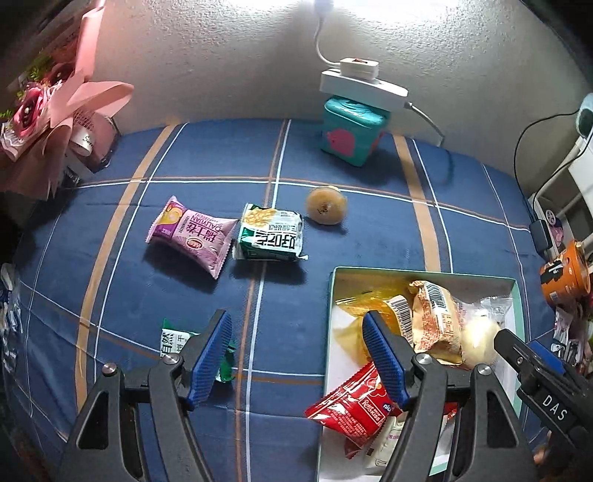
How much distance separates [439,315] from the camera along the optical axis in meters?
0.17

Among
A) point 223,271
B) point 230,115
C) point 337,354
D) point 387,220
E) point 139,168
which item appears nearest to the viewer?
point 337,354

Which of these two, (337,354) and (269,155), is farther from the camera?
(269,155)

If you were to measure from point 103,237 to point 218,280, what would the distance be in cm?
20.7

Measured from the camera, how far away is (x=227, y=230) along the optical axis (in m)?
0.23

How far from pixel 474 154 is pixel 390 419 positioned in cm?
51.5

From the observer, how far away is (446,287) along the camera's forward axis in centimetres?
22.7

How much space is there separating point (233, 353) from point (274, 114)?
37.1 centimetres

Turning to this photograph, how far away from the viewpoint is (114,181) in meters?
0.29

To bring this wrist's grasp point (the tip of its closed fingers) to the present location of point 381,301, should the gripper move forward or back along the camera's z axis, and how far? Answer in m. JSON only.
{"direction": "forward", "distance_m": 0.057}

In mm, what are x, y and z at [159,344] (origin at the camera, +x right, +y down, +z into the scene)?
(-142, 96, 197)

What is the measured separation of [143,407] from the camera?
0.17 meters

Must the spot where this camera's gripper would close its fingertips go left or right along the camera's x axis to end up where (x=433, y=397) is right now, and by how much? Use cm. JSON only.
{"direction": "right", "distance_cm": 4.5}

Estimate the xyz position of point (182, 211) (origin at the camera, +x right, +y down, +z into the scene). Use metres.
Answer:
(-0.120, -0.046, 0.222)

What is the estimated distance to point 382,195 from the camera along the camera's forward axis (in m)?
0.29

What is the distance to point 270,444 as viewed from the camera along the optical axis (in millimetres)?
162

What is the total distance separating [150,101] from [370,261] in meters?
0.47

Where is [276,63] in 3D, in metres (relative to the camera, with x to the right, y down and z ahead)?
(-0.027, -0.290, 0.257)

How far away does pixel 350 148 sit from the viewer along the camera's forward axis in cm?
28.2

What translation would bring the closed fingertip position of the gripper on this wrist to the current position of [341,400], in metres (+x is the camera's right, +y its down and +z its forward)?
(0.037, 0.079, 0.017)

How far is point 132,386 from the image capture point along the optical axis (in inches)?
2.27

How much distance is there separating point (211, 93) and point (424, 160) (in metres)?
0.39

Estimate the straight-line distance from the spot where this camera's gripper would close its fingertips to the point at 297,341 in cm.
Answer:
9.2

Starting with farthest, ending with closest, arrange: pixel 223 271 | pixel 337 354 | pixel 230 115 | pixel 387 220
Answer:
pixel 230 115 > pixel 387 220 > pixel 223 271 > pixel 337 354

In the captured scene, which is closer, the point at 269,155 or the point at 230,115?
the point at 269,155

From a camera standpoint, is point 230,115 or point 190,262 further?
point 230,115
